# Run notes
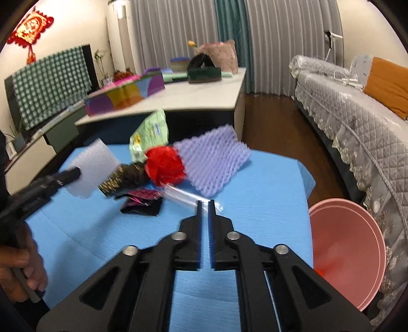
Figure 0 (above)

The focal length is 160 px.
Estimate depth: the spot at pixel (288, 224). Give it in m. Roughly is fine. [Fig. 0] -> 0.19 meters
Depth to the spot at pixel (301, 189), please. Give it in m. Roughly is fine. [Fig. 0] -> 0.23 meters
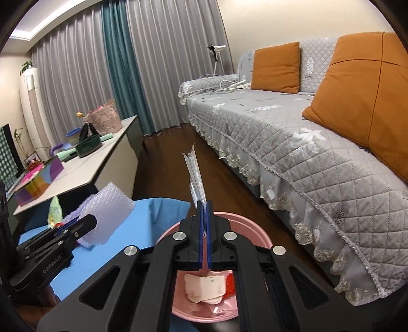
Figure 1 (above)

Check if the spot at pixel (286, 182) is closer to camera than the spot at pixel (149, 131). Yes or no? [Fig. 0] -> Yes
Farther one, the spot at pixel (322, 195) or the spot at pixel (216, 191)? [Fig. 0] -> The spot at pixel (322, 195)
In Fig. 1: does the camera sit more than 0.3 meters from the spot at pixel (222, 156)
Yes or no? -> Yes
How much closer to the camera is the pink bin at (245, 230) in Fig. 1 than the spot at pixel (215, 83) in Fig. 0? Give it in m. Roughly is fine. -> 0.19 meters
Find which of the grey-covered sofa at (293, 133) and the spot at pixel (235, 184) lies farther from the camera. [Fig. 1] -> The spot at pixel (235, 184)
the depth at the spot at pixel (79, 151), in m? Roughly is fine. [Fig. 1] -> 0.55 meters
